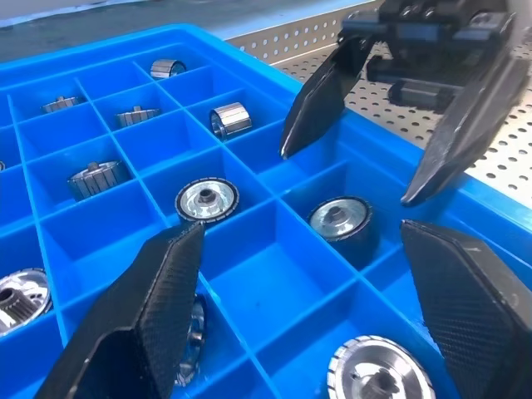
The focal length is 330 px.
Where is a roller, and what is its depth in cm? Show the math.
Location: (339, 220)
Edge pixels: (325, 202), (375, 248)
Size in the image = sqrt((375 - 325)^2 + (248 - 202)^2) = 68 px
Physical size ≈ 3.7 cm
Depth = focal length * physical size / size in the image = 330 * 3.7 / 68 = 18.0 cm
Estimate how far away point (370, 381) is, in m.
0.123
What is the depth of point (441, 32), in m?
0.142
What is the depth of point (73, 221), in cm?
17.6
